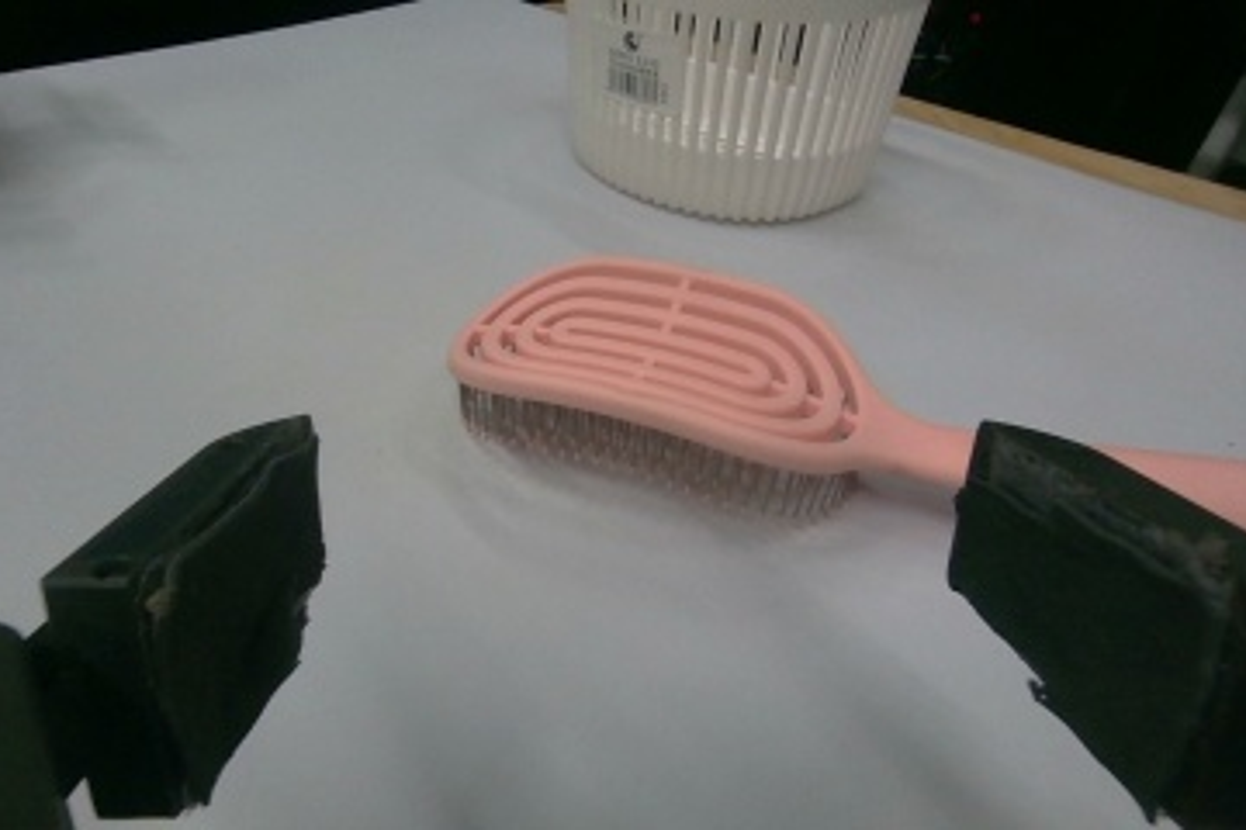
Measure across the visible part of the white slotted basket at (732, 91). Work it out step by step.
True span ≈ 13.7 cm
Edges: (572, 110), (887, 110)
Span in the image = 887 − 572 = 315 px
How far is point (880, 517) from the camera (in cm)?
20.4
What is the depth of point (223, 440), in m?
0.08
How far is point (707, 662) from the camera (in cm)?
17.1
